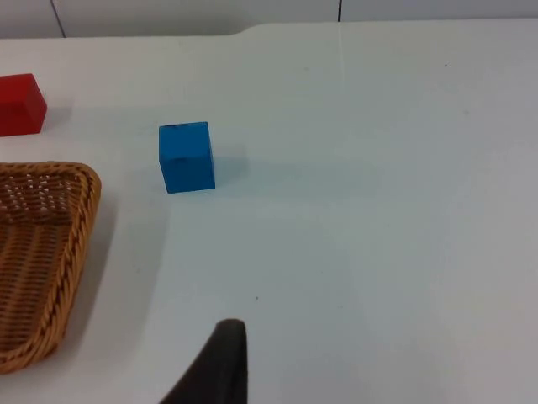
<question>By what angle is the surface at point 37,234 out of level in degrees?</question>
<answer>2 degrees</answer>
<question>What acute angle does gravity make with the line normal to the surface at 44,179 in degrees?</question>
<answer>76 degrees</answer>
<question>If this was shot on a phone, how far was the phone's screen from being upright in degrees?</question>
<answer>48 degrees</answer>
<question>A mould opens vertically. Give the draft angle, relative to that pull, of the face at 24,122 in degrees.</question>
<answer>1 degree</answer>
